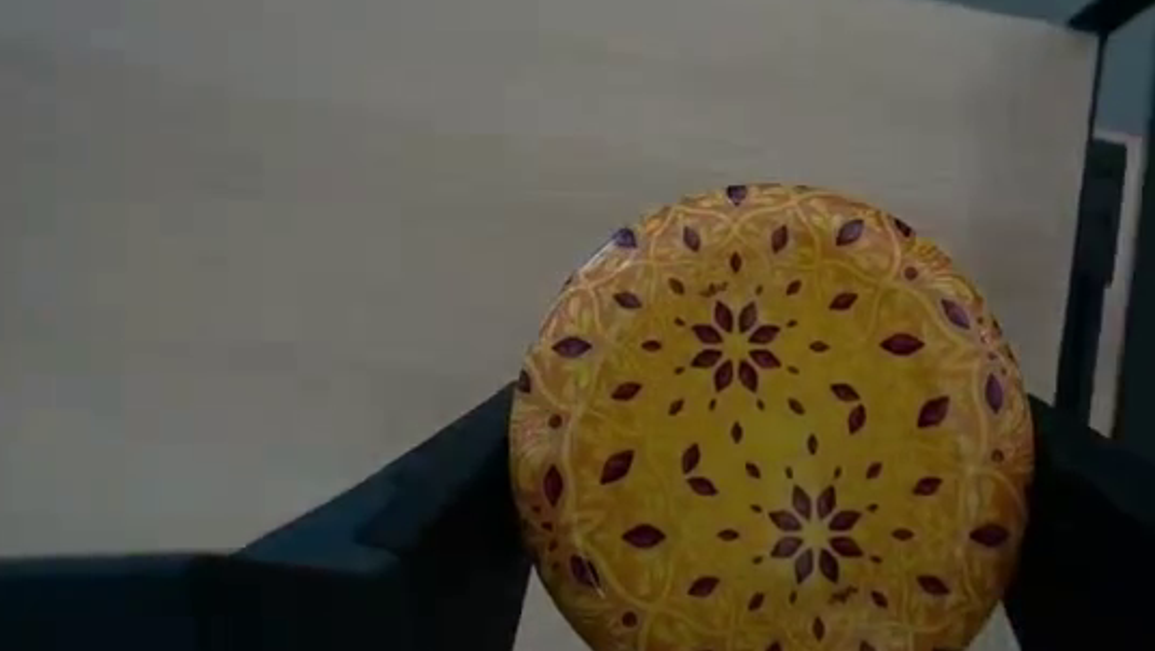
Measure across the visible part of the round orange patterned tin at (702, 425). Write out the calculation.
Actual span ≈ 5.7 cm
Edges: (509, 425), (1031, 425)
Span in the image = 1031 − 509 = 522 px
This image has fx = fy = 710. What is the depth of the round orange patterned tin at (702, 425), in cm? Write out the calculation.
Distance from the camera = focal length × actual span ÷ span in the image = 710 × 5.7 ÷ 522 = 7.8 cm
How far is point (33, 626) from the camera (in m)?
0.036
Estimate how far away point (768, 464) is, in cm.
7.5
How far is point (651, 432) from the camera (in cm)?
7.6
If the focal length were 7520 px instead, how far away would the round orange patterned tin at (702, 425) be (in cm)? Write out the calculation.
Distance from the camera = focal length × actual span ÷ span in the image = 7520 × 5.7 ÷ 522 = 82.1 cm
